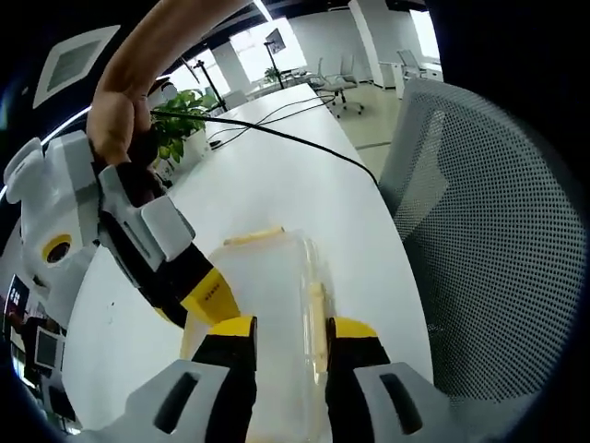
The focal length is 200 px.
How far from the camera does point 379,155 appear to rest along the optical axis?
5.552ft

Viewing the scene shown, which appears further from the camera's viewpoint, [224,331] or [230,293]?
[230,293]

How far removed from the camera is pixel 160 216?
80mm

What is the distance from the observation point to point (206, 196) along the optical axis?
0.433 metres

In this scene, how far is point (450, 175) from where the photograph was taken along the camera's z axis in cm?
14.5

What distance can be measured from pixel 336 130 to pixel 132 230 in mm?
497

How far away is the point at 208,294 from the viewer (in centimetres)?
9.3

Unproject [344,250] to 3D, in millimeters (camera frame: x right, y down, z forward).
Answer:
(61, 26, 223)

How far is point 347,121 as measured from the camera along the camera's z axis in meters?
2.427

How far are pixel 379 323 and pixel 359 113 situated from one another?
3133 millimetres

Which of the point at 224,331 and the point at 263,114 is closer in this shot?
the point at 224,331

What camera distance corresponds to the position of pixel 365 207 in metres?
0.256

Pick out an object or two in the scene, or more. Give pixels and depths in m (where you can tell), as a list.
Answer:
- black cable (277, 133)
- potted green plant (180, 125): 0.535 m

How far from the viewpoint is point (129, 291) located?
1.003ft

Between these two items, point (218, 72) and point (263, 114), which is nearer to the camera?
point (263, 114)

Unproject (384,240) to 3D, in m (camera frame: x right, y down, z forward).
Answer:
(0.110, 0.014, 0.213)

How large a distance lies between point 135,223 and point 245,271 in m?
0.185

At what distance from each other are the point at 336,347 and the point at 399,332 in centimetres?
10.8
